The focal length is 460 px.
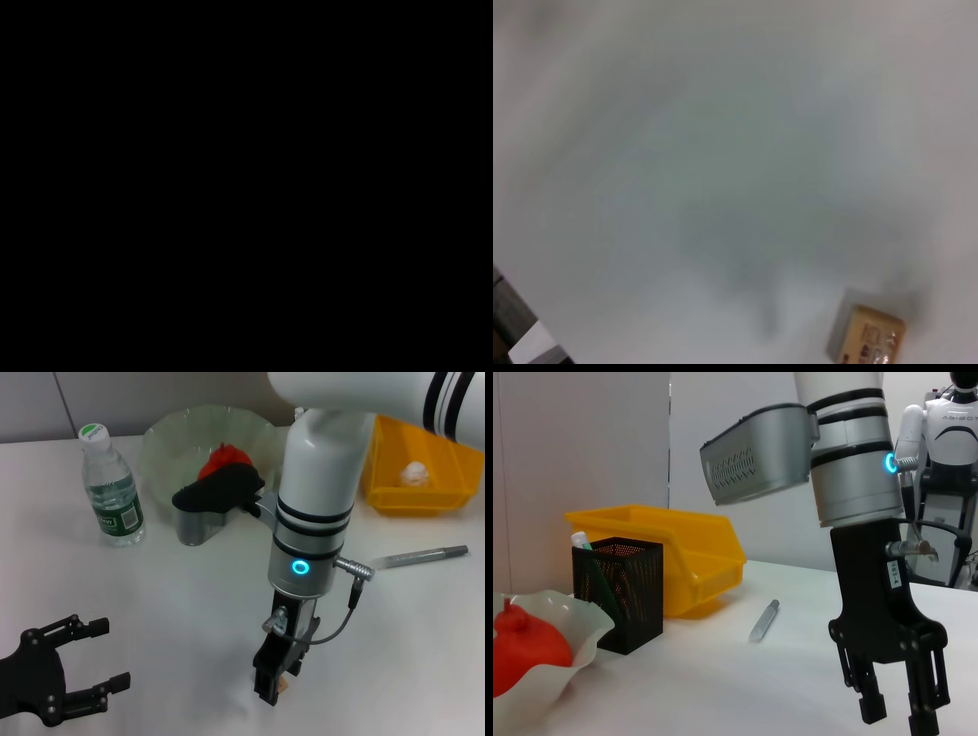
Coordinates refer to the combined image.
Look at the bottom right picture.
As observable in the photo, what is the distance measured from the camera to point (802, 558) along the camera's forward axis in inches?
36.11

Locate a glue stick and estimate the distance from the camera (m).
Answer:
(581, 539), 0.492 m

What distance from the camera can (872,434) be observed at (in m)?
0.28

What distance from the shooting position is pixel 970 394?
2000mm

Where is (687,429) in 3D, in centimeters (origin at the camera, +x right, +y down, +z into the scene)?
(-8.5, -24.9, 91.2)

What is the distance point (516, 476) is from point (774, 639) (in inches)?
15.28

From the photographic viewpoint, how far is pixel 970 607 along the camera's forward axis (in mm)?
692

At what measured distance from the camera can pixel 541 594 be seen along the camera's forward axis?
0.50 meters

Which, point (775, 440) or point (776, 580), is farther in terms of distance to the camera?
point (776, 580)

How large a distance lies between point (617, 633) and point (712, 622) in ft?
0.46

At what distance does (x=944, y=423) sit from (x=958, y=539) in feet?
2.05

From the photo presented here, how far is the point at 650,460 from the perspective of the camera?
87.4cm

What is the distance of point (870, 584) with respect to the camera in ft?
0.96

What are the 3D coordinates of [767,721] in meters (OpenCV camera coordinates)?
(0.030, 0.138, 0.386)

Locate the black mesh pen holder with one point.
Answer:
[622,593]

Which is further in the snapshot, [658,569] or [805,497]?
[805,497]

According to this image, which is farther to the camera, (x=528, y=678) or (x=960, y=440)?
(x=960, y=440)

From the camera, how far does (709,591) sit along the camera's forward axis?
58.7 centimetres

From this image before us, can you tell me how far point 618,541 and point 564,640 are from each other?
0.15 metres
